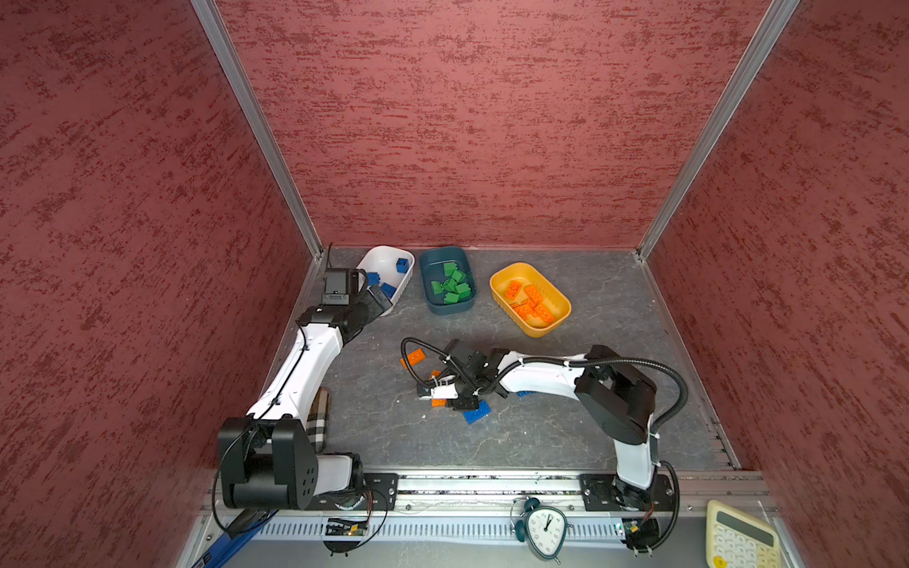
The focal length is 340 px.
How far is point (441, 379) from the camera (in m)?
0.775
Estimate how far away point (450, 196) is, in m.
1.092
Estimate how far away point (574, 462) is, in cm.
80.5
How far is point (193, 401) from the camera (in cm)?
71.6
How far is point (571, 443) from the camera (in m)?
0.830
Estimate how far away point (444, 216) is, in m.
1.156
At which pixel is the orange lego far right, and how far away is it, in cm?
(537, 297), 108.0 cm
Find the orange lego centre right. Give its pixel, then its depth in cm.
(526, 313), 104.5 cm
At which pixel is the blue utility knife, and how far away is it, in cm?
(242, 536), 69.3 cm
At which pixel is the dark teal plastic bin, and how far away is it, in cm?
(450, 287), 110.4 cm
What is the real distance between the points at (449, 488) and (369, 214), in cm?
84.6
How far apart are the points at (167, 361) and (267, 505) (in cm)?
41.7
